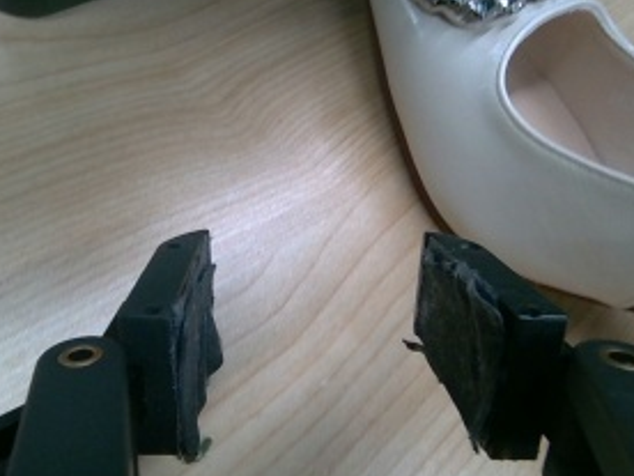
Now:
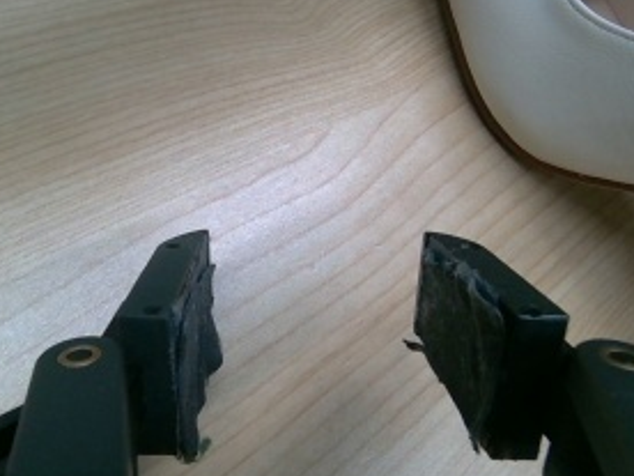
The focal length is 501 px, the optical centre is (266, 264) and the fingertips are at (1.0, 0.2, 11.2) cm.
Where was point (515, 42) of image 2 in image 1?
[460, 152]
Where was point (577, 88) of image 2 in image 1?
[524, 203]
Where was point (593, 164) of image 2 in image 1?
[548, 274]
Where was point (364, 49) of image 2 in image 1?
[306, 157]
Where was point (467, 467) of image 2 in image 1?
out of view
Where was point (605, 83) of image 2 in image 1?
[552, 202]
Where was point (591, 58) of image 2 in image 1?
[536, 176]
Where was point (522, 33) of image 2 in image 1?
[467, 143]
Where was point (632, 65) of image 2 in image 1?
[576, 186]
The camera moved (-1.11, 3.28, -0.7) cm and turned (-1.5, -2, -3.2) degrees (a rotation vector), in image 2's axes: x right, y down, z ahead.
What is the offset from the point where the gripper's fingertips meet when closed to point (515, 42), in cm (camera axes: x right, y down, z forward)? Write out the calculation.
Match in image 1: (460, 152)
Lens distortion: small
Corrected for the turn = (460, 152) rotated by (1.5, 2, 3.2) degrees = (488, 148)
Shift in y = 148 - 42 = 106 px
Pixels from centre = 148 - 264 = -116 px
Depth = (focal length * move down - pixels from centre * move ahead) / shift = (501 * 3.28 - (-116) * (-0.7)) / 106 = (1643.28 - 81.2) / 106 = 1562.08 / 106 = 14.7 cm
Right of the camera = (x - centre x) * depth / focal length = (515 - 266) * 14.7 / 501 = 7.3 cm
Down from the camera = (y - centre y) * depth / focal length = (42 - 264) * 14.7 / 501 = -6.5 cm
From the fingertips = (right, down, depth) - fingertips = (7.3, -6.5, 14.7) - (1.0, 0.2, 11.2) = (6.3, -6.7, 3.5) cm
Between the fingers? no
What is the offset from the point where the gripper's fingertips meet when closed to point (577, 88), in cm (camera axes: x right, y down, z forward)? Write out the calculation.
Match in image 1: (524, 203)
Lens distortion: small
Corrected for the turn = (524, 203) rotated by (1.5, 2, 3.2) degrees = (551, 204)
Shift in y = 204 - 88 = 116 px
Pixels from centre = 204 - 264 = -60 px
Depth = (focal length * move down - pixels from centre * move ahead) / shift = (501 * 3.28 - (-60) * (-0.7)) / 116 = (1643.28 - 42) / 116 = 1601.28 / 116 = 13.8 cm
Right of the camera = (x - centre x) * depth / focal length = (577 - 266) * 13.8 / 501 = 8.6 cm
Down from the camera = (y - centre y) * depth / focal length = (88 - 264) * 13.8 / 501 = -4.8 cm
From the fingertips = (right, down, depth) - fingertips = (8.6, -4.8, 13.8) - (1.0, 0.2, 11.2) = (7.6, -5.0, 2.6) cm
Between the fingers? no
